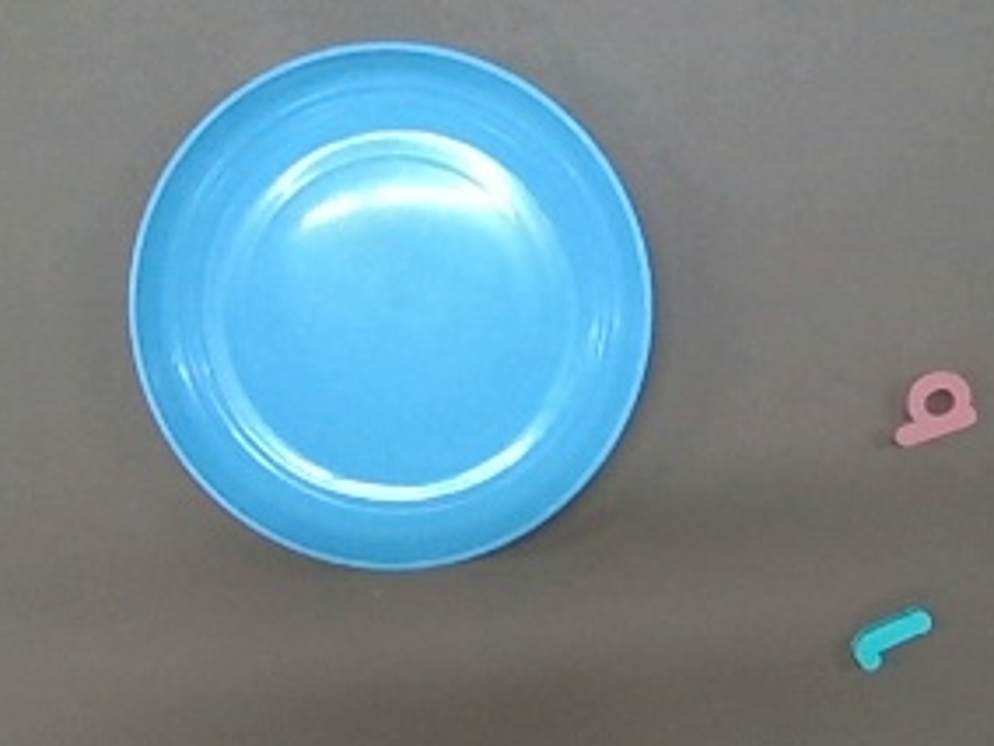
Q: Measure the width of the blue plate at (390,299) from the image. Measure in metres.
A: 0.199
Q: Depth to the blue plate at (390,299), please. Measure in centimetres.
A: 53.0
